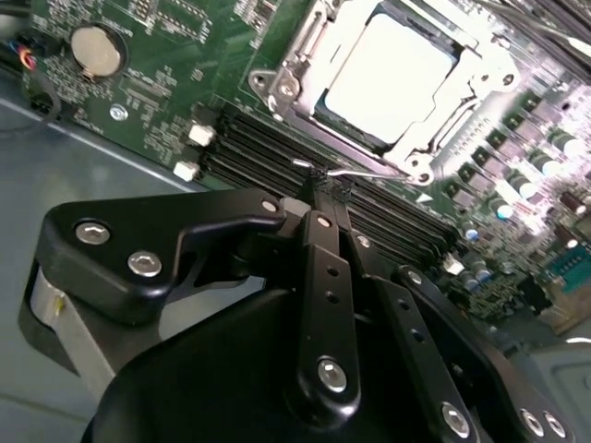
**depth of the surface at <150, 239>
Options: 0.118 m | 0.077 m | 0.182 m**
0.077 m

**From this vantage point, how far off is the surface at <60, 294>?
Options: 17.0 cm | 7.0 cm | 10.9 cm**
7.0 cm

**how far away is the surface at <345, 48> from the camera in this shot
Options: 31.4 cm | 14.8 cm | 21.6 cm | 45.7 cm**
14.8 cm

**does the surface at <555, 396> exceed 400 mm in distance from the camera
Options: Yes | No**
No

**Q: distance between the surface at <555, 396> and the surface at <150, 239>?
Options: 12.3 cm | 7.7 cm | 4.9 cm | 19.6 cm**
19.6 cm

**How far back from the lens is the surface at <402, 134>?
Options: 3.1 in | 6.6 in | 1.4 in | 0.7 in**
6.6 in

